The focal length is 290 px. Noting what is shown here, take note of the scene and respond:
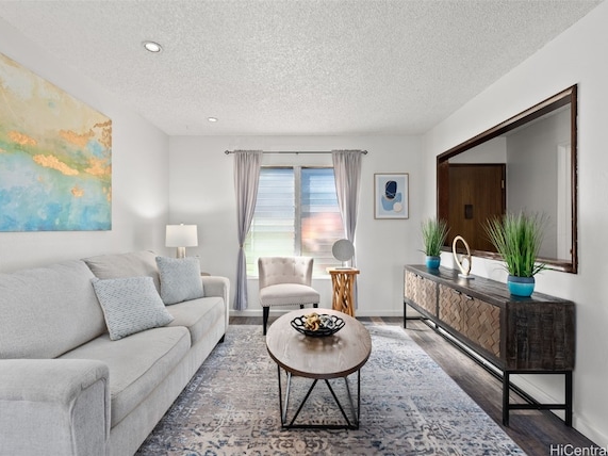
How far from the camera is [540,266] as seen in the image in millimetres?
1931

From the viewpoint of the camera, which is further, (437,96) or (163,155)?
(163,155)

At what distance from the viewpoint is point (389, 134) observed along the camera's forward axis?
4.06m

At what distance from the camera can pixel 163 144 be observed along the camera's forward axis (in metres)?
3.88

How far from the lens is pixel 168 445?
161cm

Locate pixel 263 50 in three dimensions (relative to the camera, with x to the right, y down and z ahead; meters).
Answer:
(-0.30, -1.28, 2.05)

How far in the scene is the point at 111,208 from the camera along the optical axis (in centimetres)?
277

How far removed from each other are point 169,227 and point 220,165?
3.81 feet

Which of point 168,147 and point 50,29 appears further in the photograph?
point 168,147

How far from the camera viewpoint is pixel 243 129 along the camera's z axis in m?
3.74

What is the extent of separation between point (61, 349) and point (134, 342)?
361 mm

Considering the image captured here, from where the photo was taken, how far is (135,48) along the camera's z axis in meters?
2.02

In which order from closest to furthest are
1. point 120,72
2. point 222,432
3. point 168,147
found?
point 222,432
point 120,72
point 168,147

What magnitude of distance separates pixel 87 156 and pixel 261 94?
1.63m

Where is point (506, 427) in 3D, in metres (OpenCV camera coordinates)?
(1.27, 1.25, 1.83)

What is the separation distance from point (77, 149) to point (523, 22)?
10.9 ft

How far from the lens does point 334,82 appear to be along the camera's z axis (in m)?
2.53

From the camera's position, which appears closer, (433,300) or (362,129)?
(433,300)

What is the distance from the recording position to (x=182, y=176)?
4.04 m

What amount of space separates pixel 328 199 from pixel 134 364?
3134 millimetres

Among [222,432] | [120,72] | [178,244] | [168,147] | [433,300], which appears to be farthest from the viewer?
[168,147]

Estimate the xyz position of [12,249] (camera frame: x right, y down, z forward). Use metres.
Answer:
(-1.86, 0.14, 1.77)

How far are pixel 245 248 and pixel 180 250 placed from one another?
92cm
